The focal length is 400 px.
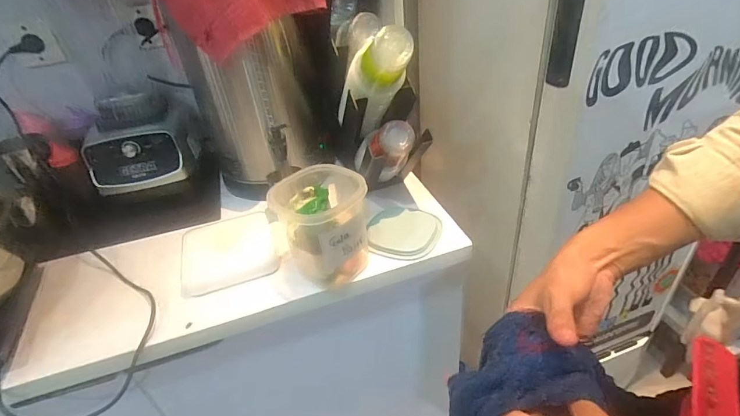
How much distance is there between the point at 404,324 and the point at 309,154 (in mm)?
424

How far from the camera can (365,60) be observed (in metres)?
0.671

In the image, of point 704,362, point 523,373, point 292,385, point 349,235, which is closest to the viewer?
point 704,362

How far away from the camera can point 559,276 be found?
35.7 cm

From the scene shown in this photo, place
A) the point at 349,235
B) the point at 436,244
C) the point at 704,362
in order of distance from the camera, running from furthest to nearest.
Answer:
the point at 436,244
the point at 349,235
the point at 704,362

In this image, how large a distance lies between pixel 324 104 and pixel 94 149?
1.570ft

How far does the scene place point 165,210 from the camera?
882 mm

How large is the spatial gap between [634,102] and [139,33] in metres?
1.007

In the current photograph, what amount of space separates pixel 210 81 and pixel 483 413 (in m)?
0.730

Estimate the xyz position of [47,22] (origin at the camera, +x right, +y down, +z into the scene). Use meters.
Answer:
(-0.671, -0.386, 0.855)

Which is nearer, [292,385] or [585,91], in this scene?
[585,91]

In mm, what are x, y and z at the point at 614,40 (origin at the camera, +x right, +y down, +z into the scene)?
(366, -251, 601)

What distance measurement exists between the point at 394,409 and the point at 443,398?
131mm

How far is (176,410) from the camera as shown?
29.95 inches

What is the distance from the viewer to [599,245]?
382mm

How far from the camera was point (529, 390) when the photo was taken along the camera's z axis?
0.990 ft

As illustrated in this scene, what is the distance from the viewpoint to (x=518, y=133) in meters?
0.958

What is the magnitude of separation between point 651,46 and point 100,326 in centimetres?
98.0

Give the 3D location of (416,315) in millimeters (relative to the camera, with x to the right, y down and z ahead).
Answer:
(96, 218, 822)

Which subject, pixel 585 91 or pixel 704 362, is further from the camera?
pixel 585 91

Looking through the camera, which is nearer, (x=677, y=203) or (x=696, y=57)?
(x=677, y=203)

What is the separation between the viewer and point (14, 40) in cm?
85.5

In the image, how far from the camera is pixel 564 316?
313 millimetres
